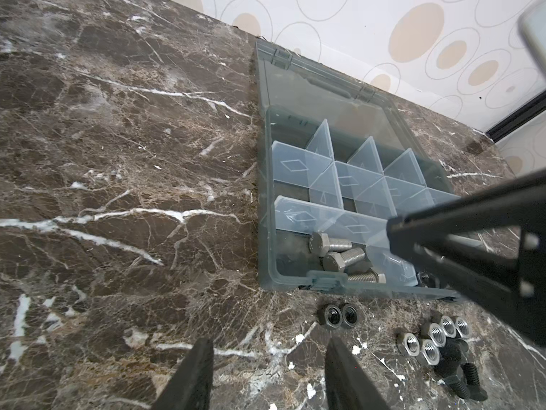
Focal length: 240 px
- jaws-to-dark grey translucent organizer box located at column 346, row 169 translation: 93 millimeters right, 5 millimeters up and 211 millimeters forward
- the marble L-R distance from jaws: 176 millimeters left
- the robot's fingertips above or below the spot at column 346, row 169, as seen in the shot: below
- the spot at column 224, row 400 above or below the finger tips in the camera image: below
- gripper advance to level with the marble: 204 millimeters
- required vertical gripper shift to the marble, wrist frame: 56 millimeters up
